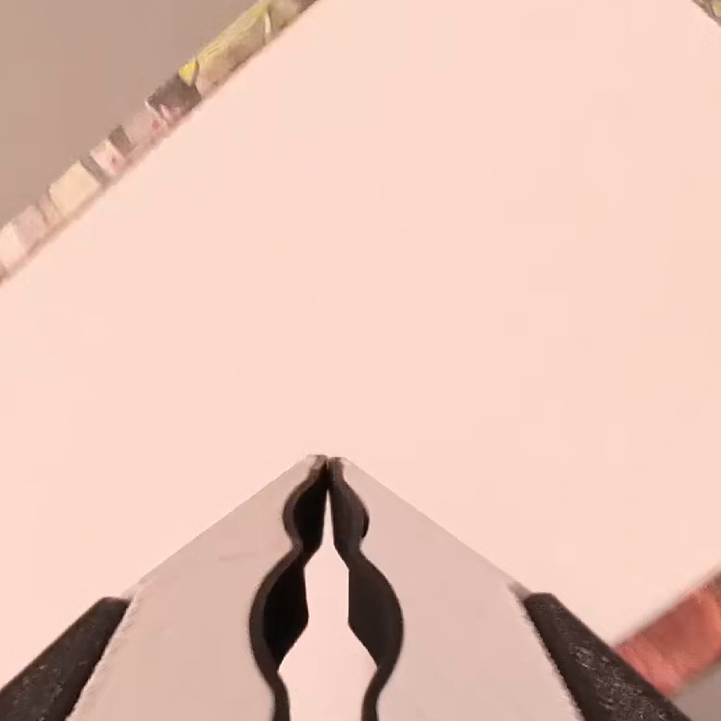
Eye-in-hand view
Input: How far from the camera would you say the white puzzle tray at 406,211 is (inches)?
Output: 7.8 inches.
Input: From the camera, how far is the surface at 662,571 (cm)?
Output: 15.0 centimetres.
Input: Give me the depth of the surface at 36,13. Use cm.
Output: 25.3 centimetres.
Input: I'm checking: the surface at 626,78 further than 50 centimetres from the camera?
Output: No.
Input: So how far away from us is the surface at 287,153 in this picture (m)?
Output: 0.212 metres.
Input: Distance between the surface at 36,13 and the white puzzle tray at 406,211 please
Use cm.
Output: 14.8 centimetres.
